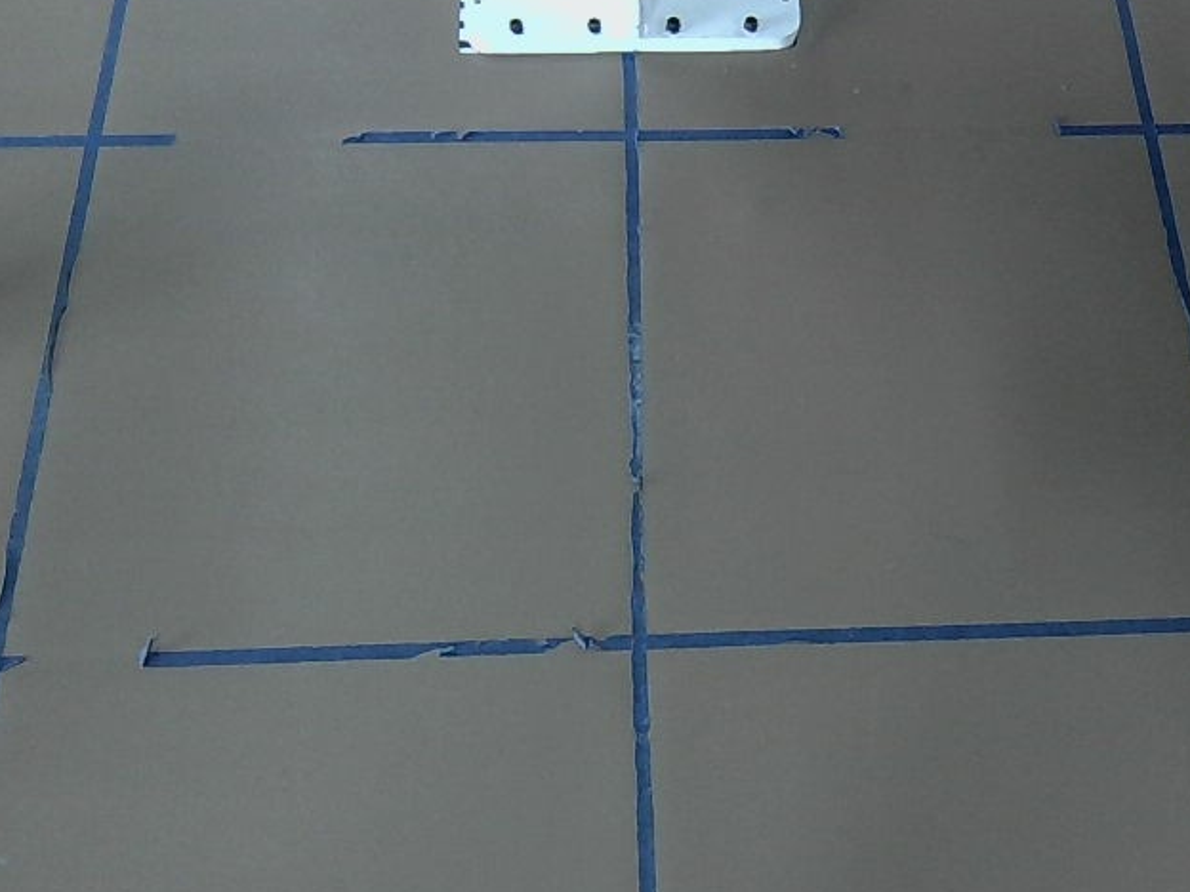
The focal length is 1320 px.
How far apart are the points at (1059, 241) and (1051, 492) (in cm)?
20.7
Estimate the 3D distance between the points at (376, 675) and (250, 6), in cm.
55.4
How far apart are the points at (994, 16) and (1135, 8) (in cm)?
11.7
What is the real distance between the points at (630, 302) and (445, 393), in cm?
14.6
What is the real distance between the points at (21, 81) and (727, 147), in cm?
53.9
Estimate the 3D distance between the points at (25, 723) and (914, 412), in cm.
60.0
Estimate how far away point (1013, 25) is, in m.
1.06
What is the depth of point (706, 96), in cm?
101.4
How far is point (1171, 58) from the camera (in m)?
1.06
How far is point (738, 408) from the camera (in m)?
0.91
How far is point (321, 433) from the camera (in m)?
0.88
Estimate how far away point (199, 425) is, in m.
0.88
